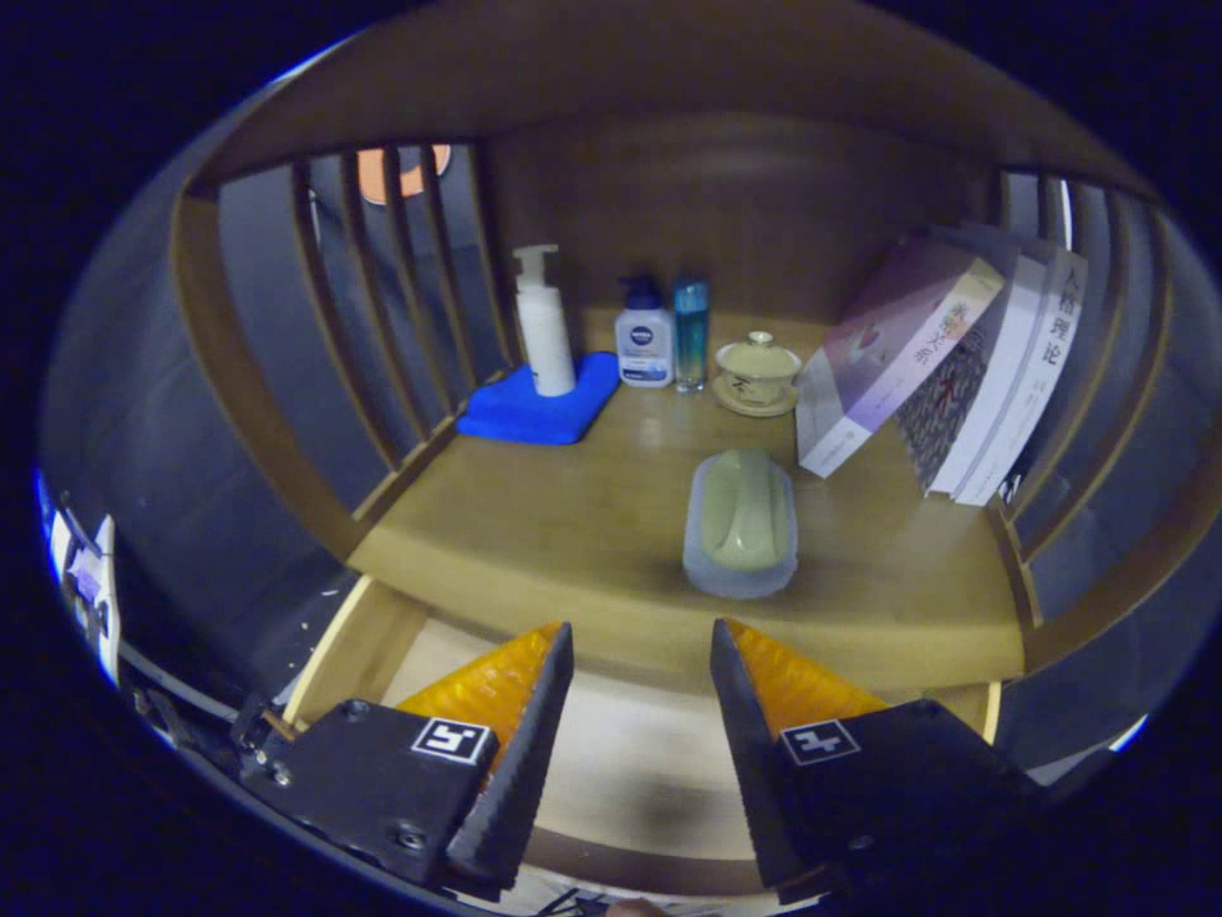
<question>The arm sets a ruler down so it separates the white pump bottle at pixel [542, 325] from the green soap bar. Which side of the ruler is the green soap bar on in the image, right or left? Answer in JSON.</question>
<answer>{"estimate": "right"}</answer>
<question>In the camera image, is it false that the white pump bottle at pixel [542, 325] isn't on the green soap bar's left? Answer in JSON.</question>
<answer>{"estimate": "yes"}</answer>
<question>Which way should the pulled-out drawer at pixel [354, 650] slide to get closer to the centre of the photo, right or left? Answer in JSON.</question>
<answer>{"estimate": "right"}</answer>
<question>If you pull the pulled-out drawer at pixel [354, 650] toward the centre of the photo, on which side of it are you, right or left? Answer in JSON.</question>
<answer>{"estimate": "right"}</answer>
